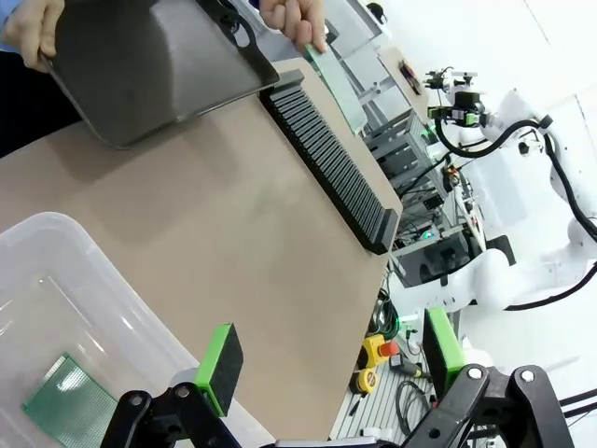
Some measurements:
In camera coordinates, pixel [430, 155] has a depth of 2.400 m.
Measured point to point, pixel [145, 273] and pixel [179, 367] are 0.144 m apart.
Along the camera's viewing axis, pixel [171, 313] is 0.381 m out.
